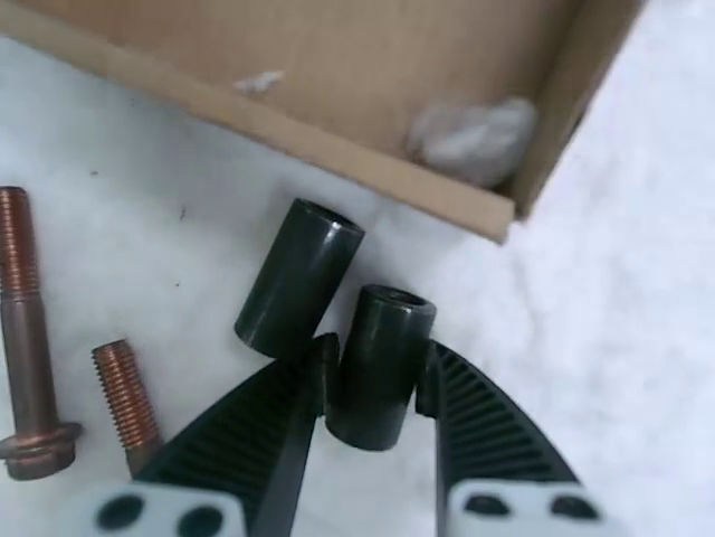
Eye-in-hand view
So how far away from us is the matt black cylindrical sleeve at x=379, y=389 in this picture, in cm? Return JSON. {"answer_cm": 11.6}
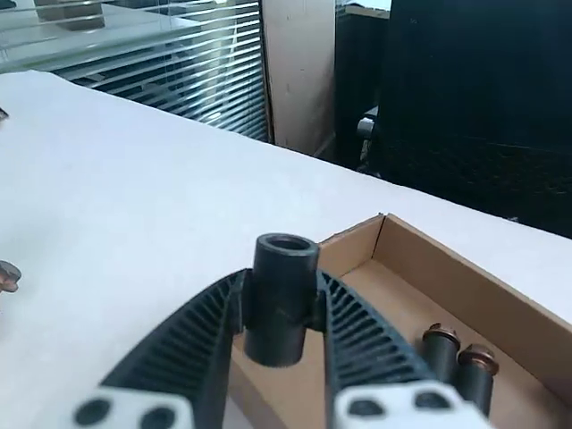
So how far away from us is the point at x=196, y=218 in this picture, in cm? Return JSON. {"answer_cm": 34.2}
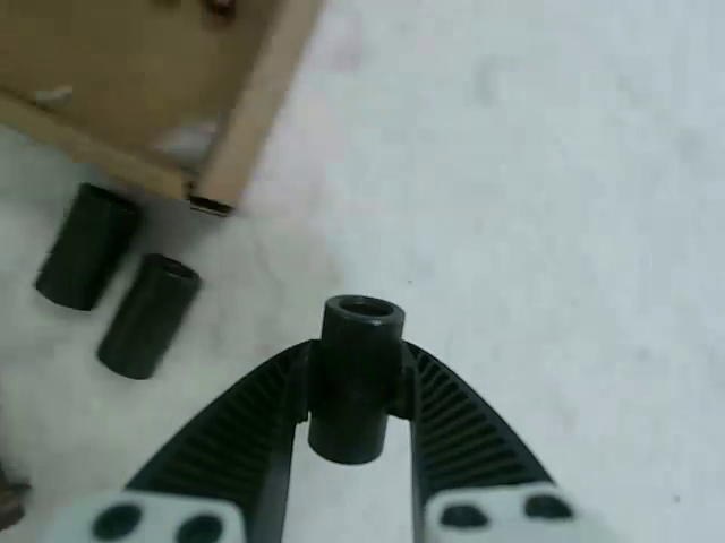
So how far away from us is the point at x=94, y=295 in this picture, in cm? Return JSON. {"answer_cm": 15.5}
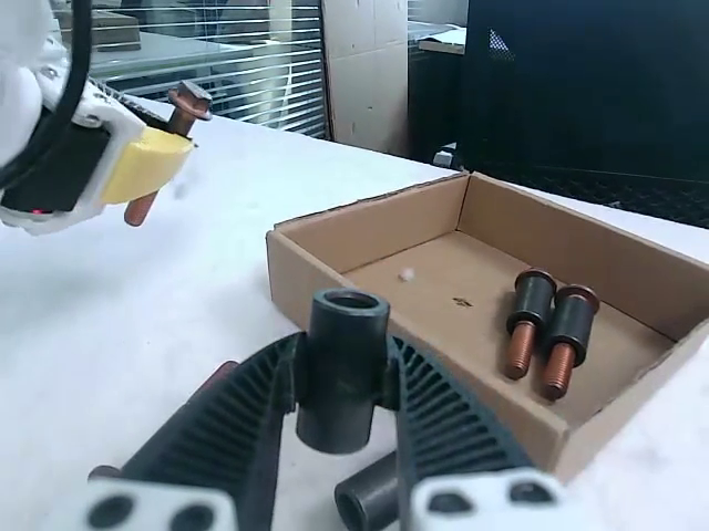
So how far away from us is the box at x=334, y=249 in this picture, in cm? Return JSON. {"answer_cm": 26.1}
